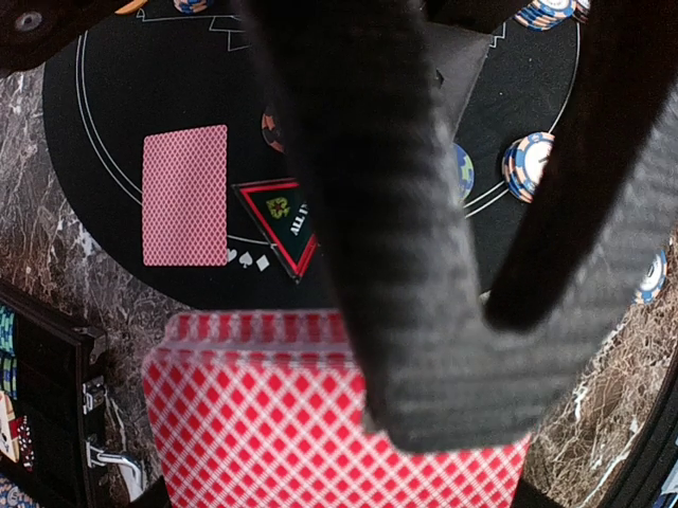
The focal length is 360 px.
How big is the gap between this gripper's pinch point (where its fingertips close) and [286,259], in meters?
0.13

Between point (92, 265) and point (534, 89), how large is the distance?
0.33 meters

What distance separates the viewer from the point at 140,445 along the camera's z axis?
238 millimetres

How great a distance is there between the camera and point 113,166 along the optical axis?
0.22 m

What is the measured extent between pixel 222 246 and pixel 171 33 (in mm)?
163

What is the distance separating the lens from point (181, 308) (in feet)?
0.73

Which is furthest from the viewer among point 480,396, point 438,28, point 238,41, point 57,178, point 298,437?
point 57,178

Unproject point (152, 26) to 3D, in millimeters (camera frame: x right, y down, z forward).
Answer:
(-133, -171, 213)

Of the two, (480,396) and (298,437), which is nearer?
(480,396)

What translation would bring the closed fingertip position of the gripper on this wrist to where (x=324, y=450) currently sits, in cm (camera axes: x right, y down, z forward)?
(-0.3, -2.5, -4.3)

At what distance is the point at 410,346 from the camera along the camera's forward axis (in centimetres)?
2.7

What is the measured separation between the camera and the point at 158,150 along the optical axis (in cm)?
21.6

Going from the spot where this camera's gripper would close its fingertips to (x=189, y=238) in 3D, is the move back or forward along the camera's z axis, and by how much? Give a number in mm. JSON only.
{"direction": "forward", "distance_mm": 125}

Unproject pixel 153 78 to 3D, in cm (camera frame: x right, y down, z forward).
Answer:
(-12.5, -12.4, 21.5)

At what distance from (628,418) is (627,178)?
29.7 centimetres

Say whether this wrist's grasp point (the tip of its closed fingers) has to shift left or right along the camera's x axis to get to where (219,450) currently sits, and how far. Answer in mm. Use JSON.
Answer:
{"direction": "left", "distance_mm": 20}

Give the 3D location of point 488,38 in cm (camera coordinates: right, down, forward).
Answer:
(4.9, -6.6, 9.0)

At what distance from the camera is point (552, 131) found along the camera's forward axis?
7.44 inches

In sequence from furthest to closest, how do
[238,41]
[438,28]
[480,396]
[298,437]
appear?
[238,41] > [438,28] > [298,437] > [480,396]

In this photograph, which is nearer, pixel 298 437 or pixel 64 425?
pixel 298 437

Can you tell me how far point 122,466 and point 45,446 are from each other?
0.11 meters

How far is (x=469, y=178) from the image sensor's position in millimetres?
184

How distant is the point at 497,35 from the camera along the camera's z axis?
18.8 centimetres

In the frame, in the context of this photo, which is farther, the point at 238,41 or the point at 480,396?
the point at 238,41

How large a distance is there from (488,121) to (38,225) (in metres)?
0.35

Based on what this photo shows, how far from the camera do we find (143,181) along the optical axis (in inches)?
8.62

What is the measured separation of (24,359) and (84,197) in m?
0.15
